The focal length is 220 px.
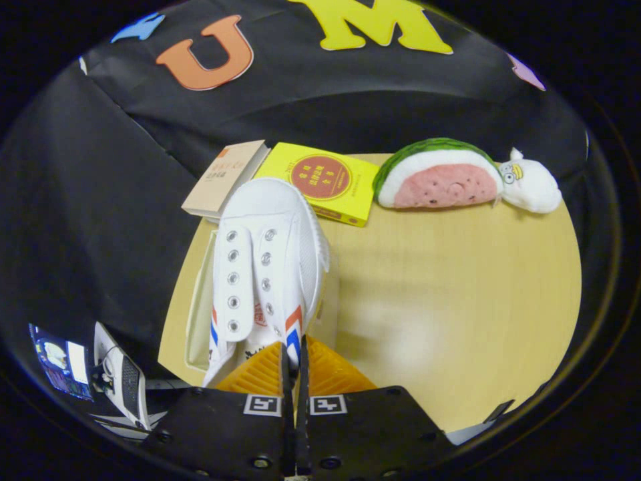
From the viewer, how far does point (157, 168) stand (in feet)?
1.97

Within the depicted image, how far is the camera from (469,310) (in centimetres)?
22.1

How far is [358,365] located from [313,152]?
0.40 meters

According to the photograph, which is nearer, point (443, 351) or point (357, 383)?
point (357, 383)

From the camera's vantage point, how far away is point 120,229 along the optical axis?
51.4 centimetres

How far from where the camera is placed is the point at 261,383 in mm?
77

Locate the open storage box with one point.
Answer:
(199,300)

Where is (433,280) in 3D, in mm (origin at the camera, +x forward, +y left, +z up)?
(260, -156, -61)

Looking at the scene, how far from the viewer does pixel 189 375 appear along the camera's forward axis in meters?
0.26

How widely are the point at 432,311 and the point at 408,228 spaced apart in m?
0.15

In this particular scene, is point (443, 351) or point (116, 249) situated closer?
point (443, 351)

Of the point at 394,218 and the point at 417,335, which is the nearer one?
the point at 417,335

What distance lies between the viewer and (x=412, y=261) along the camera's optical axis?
0.28 m

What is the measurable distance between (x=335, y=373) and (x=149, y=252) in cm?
81.8

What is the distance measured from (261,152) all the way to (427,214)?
1.156 ft

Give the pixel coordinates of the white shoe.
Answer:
(268, 267)

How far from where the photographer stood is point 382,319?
251 millimetres

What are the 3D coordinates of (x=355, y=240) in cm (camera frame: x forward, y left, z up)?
(32.6, -5.4, 0.0)

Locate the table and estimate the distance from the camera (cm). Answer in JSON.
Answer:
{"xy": [455, 288], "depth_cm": 24.5}

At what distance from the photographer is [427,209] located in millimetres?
326
